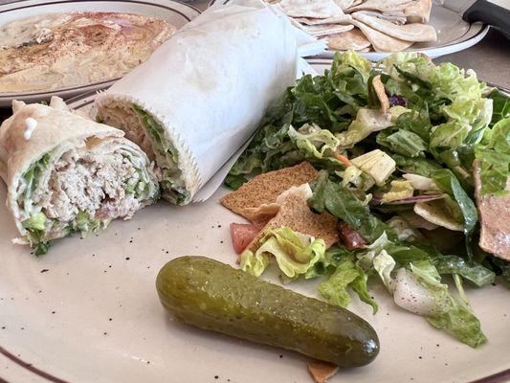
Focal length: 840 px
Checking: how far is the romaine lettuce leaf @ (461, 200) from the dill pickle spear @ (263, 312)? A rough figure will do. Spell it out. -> Five inches.
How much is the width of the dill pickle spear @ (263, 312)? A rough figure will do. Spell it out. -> One inch.
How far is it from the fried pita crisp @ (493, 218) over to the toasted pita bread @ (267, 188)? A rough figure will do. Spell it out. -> Five inches.
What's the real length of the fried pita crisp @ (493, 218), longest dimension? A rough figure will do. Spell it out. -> Two inches.
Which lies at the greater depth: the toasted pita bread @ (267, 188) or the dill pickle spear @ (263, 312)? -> The toasted pita bread.
